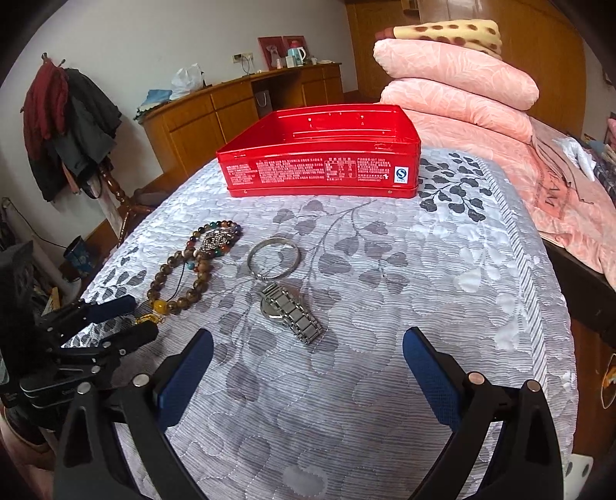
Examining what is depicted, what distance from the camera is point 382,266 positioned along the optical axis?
18.7 cm

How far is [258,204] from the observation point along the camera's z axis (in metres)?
0.280

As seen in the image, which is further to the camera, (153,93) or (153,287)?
(153,93)

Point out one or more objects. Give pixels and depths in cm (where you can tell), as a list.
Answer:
- watch (291, 312): 15.4 cm
- coat rack (73, 127)
- bangle (273, 258)

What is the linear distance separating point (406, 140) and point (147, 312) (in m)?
0.396

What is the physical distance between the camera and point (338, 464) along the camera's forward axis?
9.5cm

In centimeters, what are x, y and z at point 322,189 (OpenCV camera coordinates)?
(1.6, -8.4, 26.4)

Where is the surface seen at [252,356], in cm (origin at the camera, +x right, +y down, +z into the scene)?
(-3.8, 6.5, 15.1)

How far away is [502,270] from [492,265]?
0.011 m

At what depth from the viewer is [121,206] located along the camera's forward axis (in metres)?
1.223

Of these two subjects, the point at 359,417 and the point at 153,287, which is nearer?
the point at 359,417

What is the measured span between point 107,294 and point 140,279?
0.060m

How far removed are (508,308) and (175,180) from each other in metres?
1.950

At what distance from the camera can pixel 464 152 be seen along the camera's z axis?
31.8 cm

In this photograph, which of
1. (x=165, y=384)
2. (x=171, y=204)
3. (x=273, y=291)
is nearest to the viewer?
(x=165, y=384)

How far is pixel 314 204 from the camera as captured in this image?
0.259m

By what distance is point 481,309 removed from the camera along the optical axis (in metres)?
0.141

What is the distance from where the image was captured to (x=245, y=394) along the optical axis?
0.435 feet
